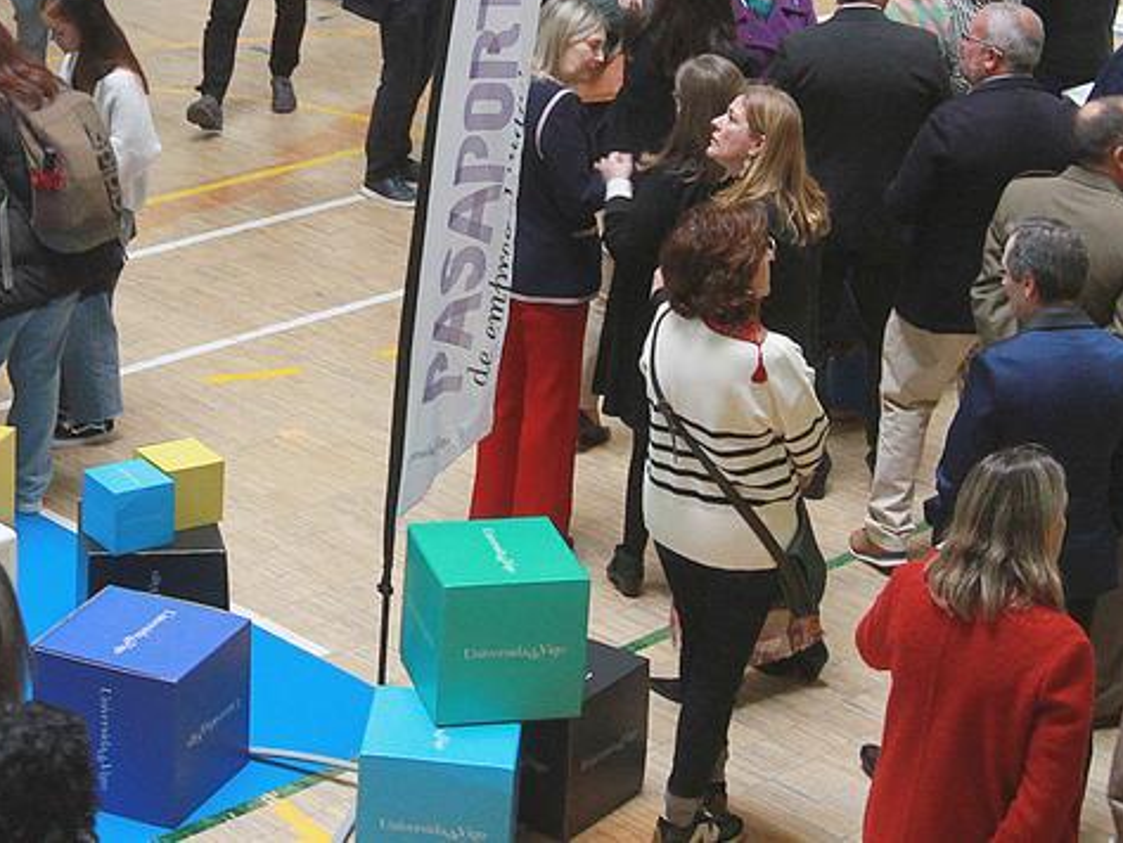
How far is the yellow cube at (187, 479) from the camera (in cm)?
634.4
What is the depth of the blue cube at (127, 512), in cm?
617.6
